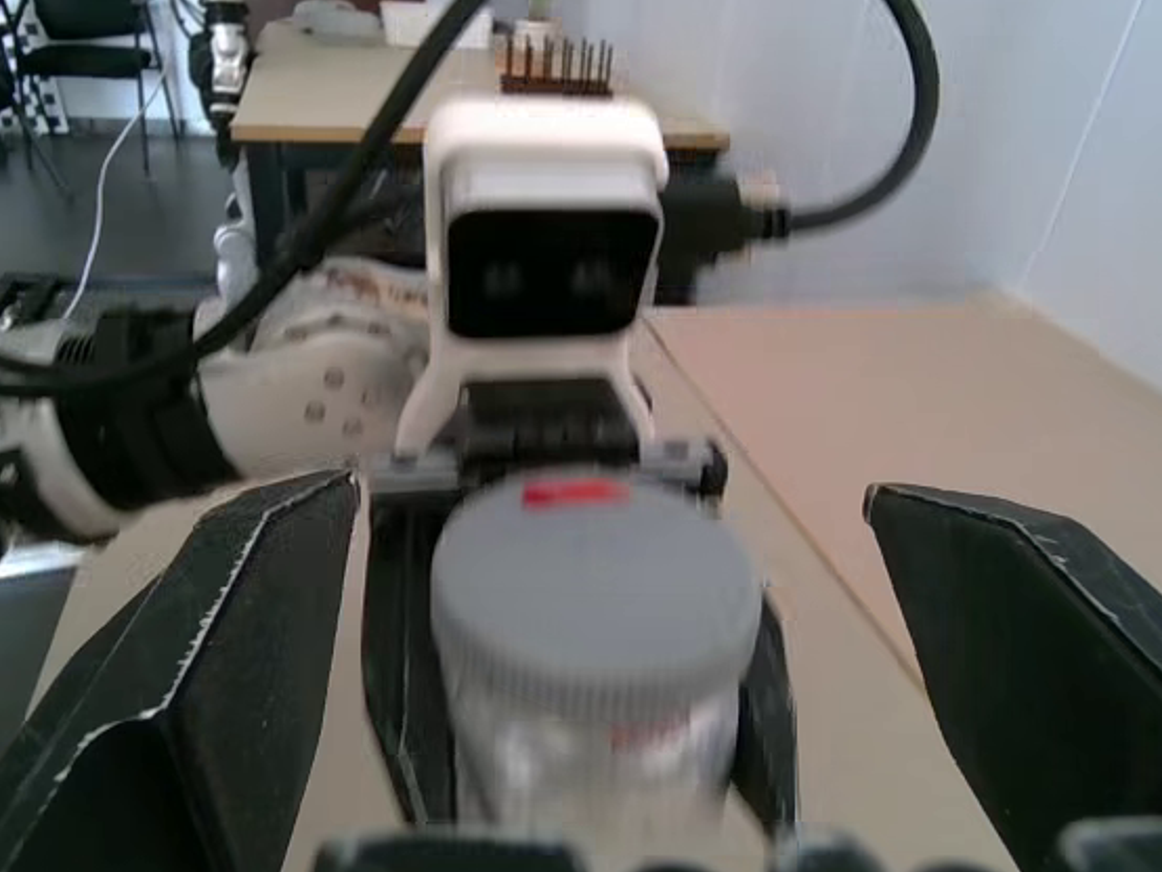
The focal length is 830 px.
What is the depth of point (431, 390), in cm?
18.9
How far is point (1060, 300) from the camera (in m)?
0.756
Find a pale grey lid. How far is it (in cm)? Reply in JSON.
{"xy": [596, 598], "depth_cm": 10.9}
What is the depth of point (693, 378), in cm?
64.0
